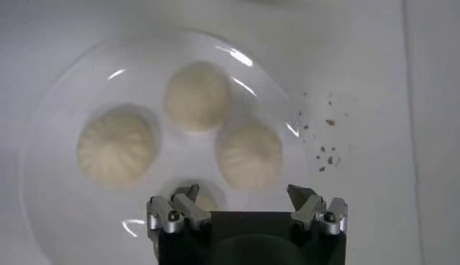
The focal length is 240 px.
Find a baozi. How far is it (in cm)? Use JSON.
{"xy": [249, 153], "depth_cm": 31.3}
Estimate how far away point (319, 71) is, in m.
0.36
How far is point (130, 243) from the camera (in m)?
0.27
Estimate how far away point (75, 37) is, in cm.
29.0
